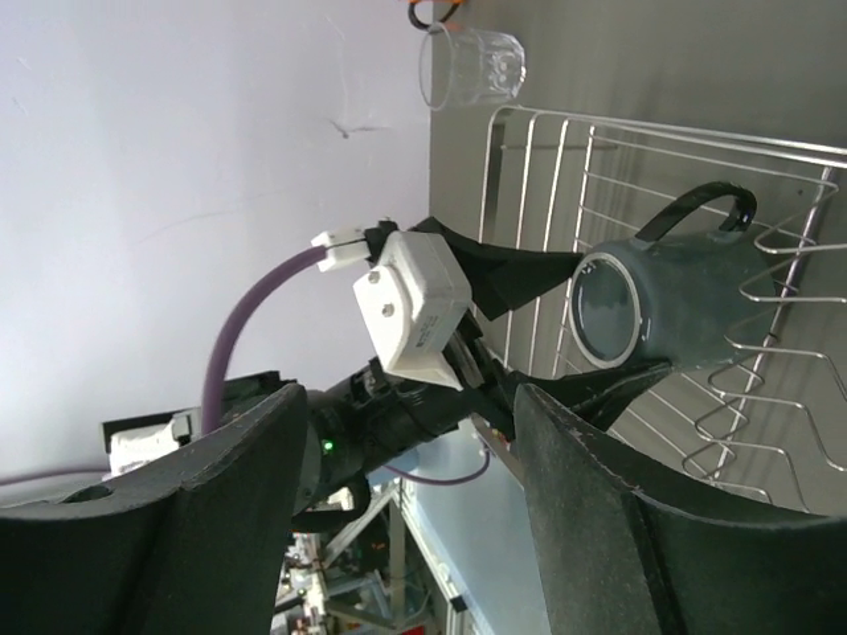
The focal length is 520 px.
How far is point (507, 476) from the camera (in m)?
0.708
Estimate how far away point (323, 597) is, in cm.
297.9
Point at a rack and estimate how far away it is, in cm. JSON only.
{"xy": [755, 426], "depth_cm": 35.8}
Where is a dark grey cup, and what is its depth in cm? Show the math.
Position in the image: (654, 296)
Endpoints: (571, 300), (766, 264)
Apparent size = sqrt((766 - 571)^2 + (300 - 264)^2) = 198 px
Physical size ≈ 11.9 cm
Depth = focal length * physical size / apparent size = 520 * 11.9 / 198 = 31.3 cm
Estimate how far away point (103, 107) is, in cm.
66.8
